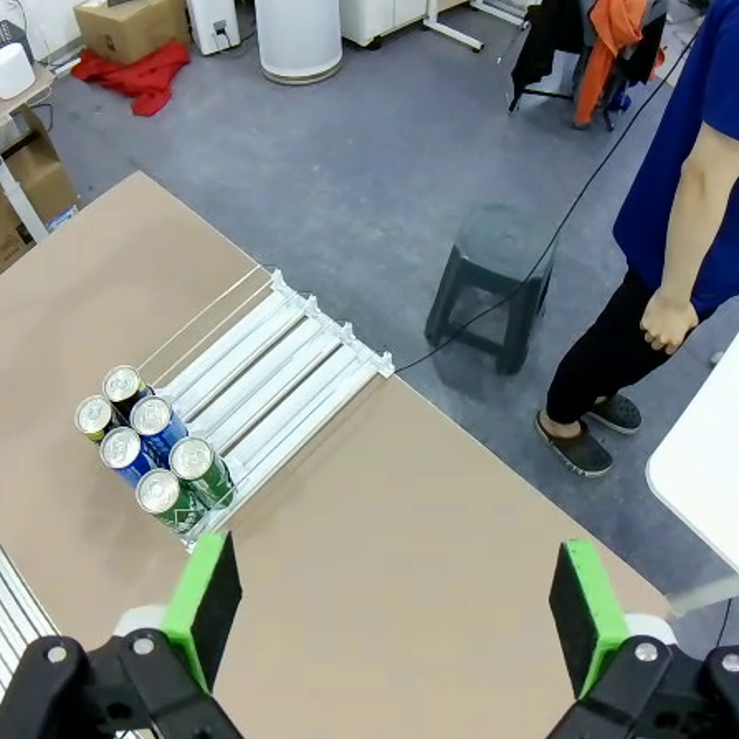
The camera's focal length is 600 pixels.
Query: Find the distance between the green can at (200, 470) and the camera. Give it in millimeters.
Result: 640 mm
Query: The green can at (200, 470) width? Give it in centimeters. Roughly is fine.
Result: 5 cm
